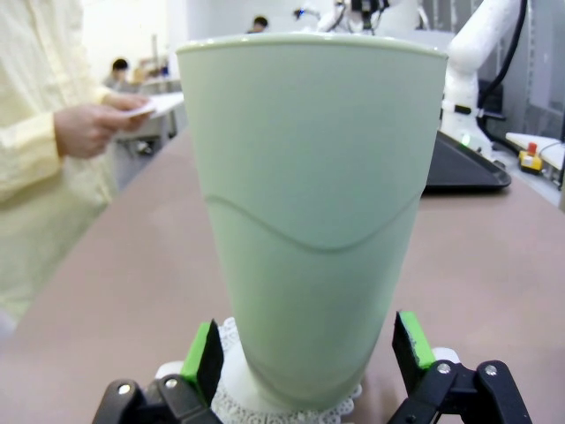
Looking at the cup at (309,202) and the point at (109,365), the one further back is the point at (109,365).
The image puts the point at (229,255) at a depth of 10.2 centimeters.
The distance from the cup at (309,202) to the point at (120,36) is 477.5 centimeters.
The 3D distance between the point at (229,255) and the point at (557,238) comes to 36.5 centimeters.
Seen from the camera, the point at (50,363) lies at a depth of 15.5 centimeters.
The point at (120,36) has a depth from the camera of 351.8 centimeters.
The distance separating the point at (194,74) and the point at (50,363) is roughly 20.1 centimeters.
